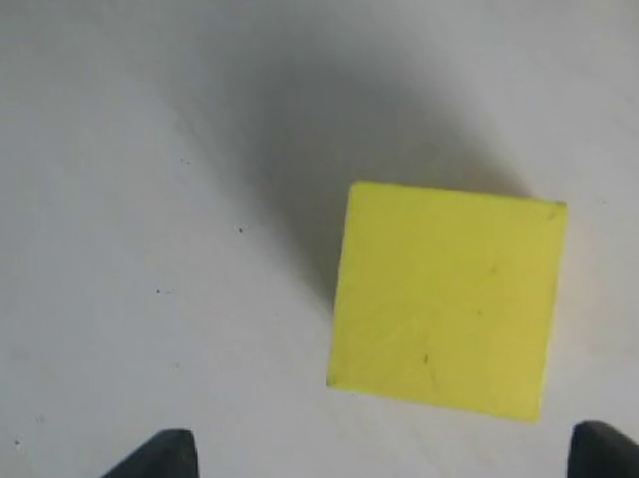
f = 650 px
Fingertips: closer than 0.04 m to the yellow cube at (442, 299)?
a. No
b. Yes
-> a
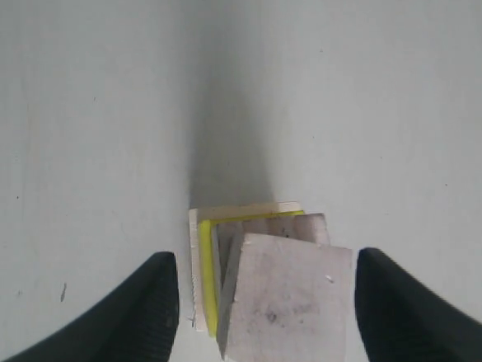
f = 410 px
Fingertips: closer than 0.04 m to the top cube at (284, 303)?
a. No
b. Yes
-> b
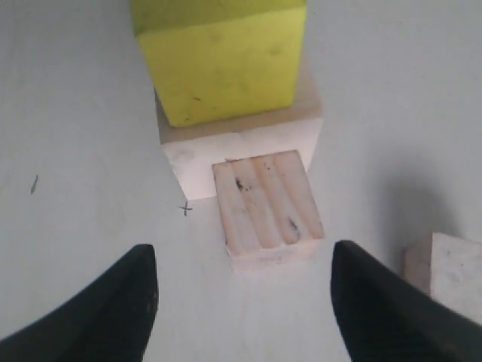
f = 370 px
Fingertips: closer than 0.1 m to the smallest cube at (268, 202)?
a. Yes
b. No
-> a
